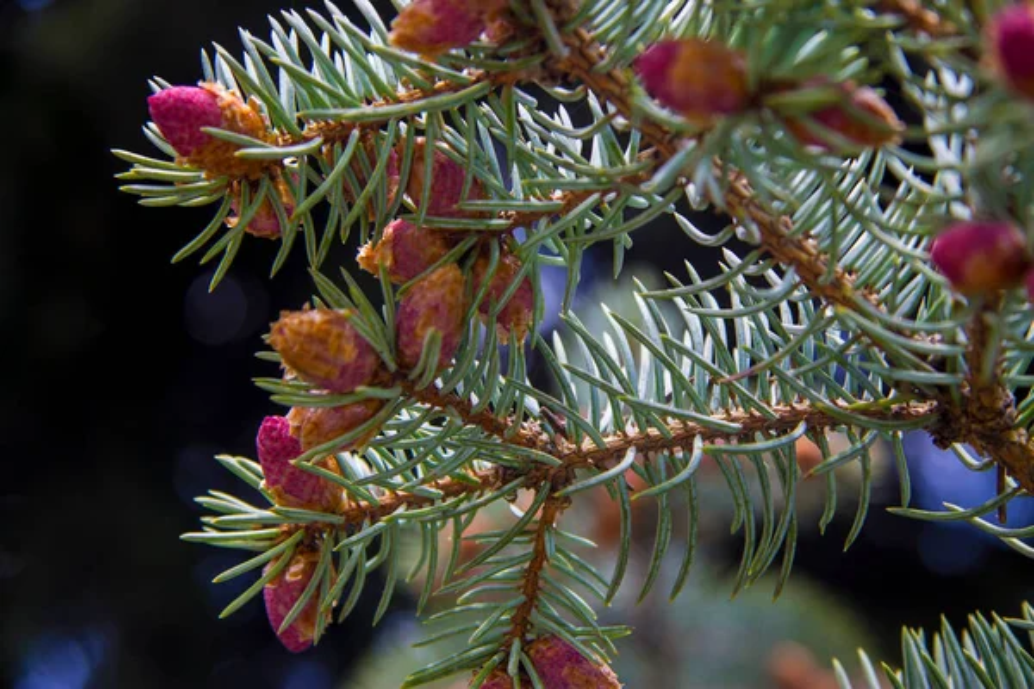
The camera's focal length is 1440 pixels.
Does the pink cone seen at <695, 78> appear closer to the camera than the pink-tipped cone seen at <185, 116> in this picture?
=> Yes
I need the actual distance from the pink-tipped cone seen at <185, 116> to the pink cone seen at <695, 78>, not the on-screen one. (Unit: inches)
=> 3.5 in
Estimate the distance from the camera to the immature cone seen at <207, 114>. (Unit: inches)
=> 8.9 in
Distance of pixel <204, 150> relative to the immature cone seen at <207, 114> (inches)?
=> 0.2 in
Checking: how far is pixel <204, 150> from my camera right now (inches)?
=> 8.9 in
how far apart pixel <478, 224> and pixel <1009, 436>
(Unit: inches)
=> 3.5 in
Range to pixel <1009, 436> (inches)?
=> 8.7 in
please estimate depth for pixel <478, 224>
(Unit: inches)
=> 9.0 in
